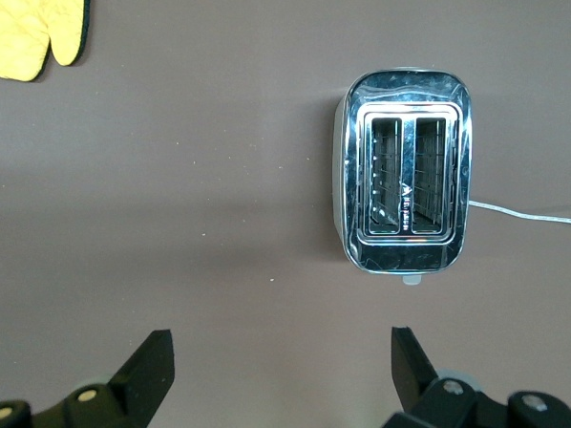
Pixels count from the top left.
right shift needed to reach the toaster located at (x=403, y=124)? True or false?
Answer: true
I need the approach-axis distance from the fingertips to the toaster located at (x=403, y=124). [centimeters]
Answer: 28.5
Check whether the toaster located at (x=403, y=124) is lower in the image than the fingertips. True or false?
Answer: false
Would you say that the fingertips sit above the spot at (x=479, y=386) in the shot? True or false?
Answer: true
